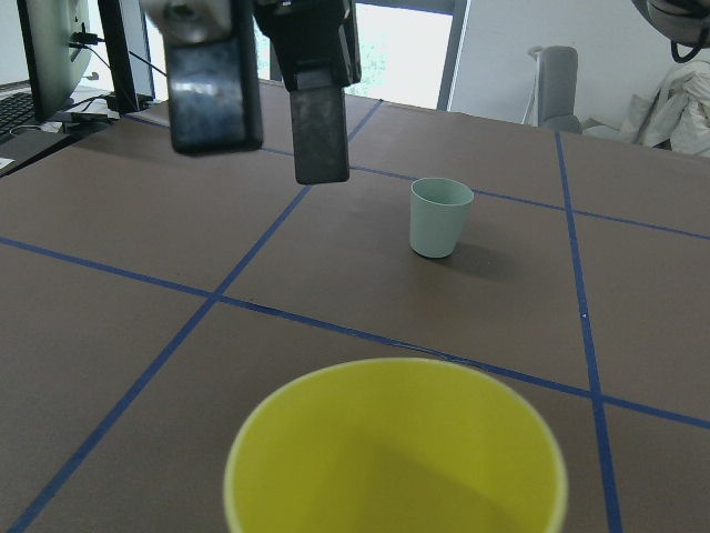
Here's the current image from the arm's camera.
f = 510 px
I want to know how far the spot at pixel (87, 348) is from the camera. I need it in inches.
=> Around 18.8 in
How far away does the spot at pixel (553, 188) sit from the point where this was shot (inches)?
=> Around 34.4 in
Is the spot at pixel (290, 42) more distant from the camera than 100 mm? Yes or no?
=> Yes
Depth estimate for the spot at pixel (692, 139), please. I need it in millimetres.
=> Around 1765 mm
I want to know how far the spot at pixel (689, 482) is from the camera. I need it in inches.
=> Around 16.6 in
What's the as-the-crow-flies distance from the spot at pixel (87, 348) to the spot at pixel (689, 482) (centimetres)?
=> Around 53.7 cm
